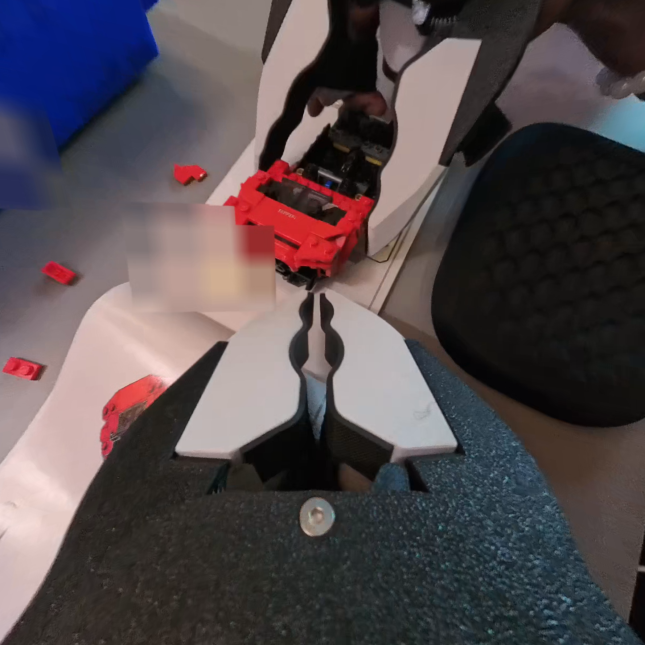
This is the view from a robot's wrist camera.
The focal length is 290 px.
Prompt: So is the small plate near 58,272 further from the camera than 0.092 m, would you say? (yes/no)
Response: Yes

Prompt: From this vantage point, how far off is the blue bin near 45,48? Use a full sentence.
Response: The camera depth at the blue bin near 45,48 is 0.149 m.

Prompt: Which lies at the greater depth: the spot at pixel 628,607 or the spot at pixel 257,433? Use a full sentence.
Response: Of the spot at pixel 628,607 and the spot at pixel 257,433, the more remote from the camera is the spot at pixel 628,607.

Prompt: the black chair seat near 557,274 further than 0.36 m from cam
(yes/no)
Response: No

